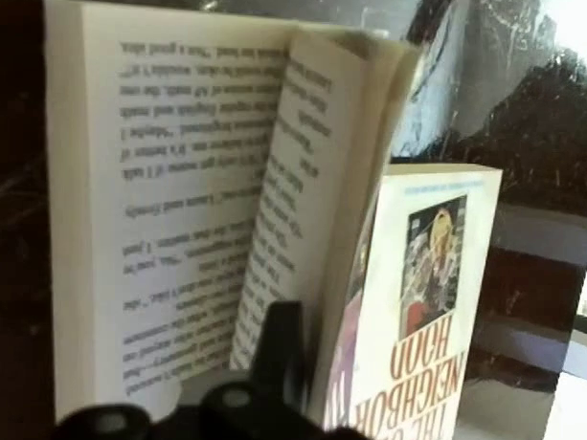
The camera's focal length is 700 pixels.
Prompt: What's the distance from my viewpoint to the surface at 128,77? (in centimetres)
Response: about 16.7 cm

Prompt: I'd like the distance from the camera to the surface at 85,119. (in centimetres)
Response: about 16.5 cm

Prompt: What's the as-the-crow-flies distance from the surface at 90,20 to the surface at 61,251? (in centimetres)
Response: about 5.7 cm

